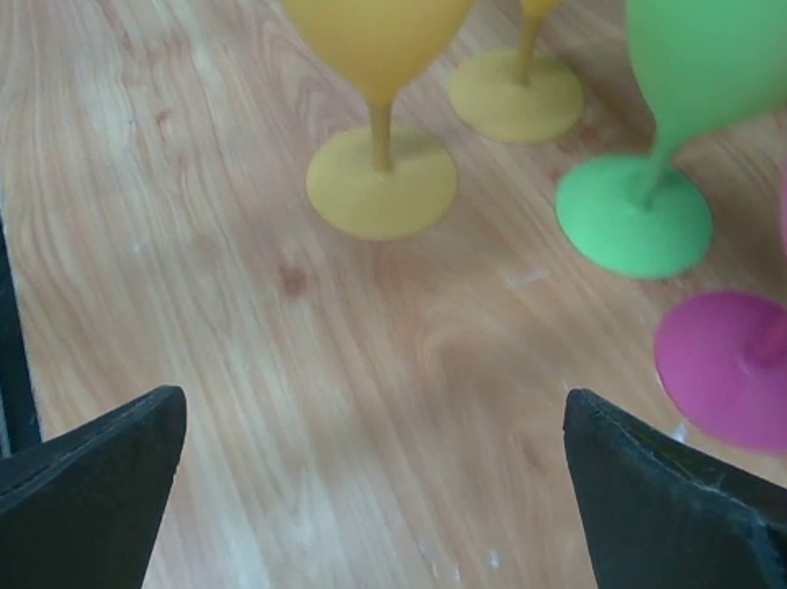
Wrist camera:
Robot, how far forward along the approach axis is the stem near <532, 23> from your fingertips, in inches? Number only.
8.6

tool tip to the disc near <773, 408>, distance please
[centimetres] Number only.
19.0

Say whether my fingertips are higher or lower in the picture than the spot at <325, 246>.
lower

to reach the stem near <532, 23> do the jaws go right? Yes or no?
yes

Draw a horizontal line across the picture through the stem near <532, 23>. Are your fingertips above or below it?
below

